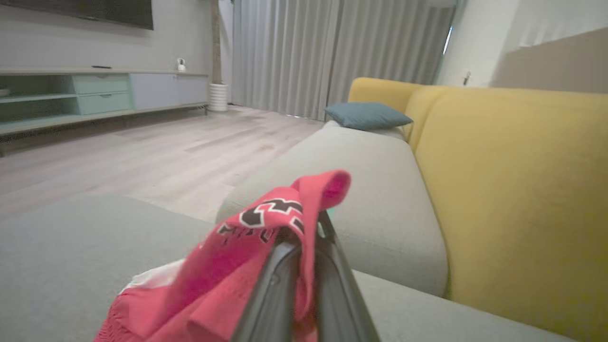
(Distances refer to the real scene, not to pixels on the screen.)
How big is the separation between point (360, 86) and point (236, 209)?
2471 mm

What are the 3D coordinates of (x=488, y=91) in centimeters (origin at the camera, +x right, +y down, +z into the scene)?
(60.5, -32.3, 75.0)

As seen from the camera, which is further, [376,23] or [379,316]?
[376,23]

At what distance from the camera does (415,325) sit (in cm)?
28.5

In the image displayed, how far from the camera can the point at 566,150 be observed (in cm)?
31.7

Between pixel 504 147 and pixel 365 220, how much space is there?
1.009 feet

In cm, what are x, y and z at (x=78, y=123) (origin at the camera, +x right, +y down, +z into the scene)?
(-198.0, -58.5, 197.1)

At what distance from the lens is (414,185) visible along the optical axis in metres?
0.77

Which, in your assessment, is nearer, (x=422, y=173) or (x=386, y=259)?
(x=386, y=259)

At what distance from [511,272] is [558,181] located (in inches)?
6.51

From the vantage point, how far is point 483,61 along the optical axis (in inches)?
59.21

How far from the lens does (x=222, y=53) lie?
3.38 meters

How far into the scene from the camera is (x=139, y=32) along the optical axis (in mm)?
2190

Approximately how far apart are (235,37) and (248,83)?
680 mm

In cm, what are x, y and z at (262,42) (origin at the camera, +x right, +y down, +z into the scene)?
(-63.3, -222.7, 349.6)

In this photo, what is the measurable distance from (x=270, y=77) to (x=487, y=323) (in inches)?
156.22

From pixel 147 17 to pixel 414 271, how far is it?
3.06 metres

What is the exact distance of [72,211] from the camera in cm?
41.6

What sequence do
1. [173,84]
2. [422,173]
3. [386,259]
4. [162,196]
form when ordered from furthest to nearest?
[173,84]
[162,196]
[422,173]
[386,259]

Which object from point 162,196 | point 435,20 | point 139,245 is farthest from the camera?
point 435,20

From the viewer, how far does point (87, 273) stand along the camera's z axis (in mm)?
289

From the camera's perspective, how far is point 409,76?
312.1 centimetres

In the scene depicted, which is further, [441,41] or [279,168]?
[441,41]
